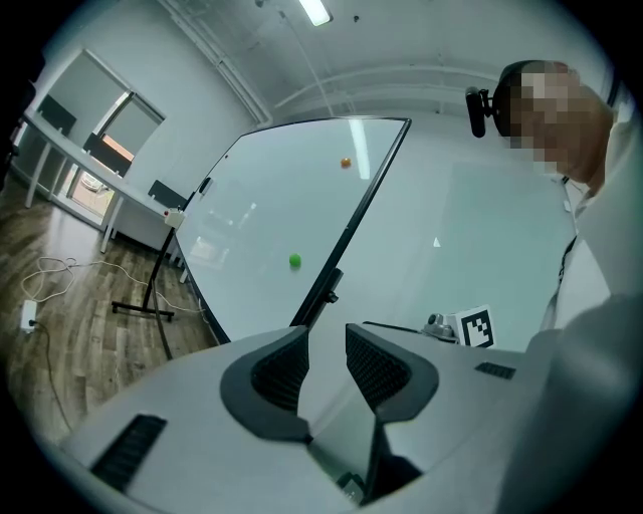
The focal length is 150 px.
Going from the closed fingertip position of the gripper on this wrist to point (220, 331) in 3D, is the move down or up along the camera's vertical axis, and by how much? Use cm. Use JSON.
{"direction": "down", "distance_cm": 16.4}

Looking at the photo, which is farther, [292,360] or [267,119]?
[267,119]

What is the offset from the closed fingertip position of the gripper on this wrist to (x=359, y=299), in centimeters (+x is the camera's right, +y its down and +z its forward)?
(18.8, 19.8, 69.4)

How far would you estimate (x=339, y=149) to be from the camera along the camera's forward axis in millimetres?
440

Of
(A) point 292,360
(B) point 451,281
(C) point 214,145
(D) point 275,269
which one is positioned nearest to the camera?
(A) point 292,360

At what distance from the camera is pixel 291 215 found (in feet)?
1.32

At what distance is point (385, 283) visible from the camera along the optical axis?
2.577 feet

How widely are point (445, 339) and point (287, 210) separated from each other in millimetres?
443

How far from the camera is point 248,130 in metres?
2.01

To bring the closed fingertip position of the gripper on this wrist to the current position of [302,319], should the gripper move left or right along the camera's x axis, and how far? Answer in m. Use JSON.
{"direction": "left", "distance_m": 0.050}

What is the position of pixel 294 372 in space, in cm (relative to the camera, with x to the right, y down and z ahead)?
(-2.0, 8.4, 9.0)

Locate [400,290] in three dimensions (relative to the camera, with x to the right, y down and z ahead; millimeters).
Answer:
(409, 196, 747)

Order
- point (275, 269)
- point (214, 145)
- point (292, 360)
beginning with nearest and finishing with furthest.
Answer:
point (292, 360), point (275, 269), point (214, 145)

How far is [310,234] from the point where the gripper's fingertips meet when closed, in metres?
0.27

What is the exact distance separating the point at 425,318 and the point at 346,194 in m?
0.72

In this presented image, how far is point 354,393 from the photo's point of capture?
61.5 cm

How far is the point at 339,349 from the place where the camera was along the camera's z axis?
72.6cm

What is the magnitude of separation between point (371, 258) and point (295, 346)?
818mm

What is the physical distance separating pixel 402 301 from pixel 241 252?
0.77 metres

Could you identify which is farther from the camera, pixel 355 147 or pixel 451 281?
pixel 451 281

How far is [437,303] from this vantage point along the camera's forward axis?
65.2 centimetres

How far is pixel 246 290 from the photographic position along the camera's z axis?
14.49 inches

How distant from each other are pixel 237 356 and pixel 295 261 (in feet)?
0.93

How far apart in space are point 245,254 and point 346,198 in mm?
320

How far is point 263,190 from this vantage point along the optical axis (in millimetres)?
499

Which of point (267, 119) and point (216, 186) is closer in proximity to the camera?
point (216, 186)

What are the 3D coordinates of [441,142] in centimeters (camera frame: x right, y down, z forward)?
(99.8, -95.2, 91.4)
